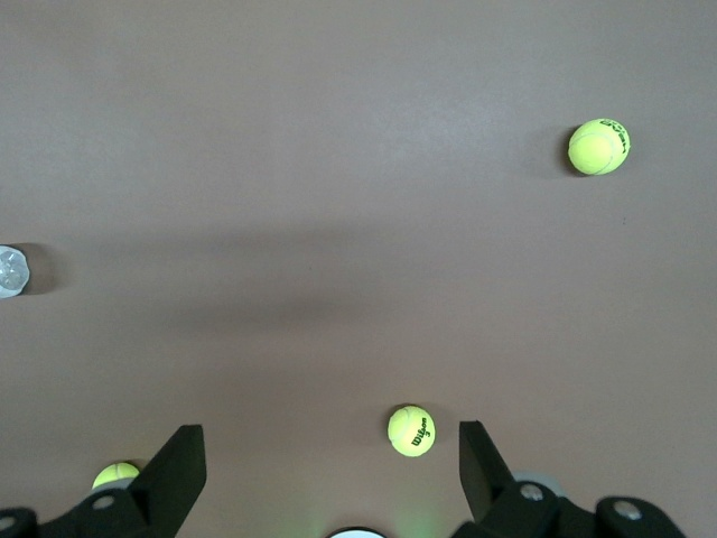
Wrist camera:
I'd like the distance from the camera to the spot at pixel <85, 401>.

66.7 cm.

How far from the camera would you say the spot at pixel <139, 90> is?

56.0 cm.

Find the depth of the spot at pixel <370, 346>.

63.4 cm.

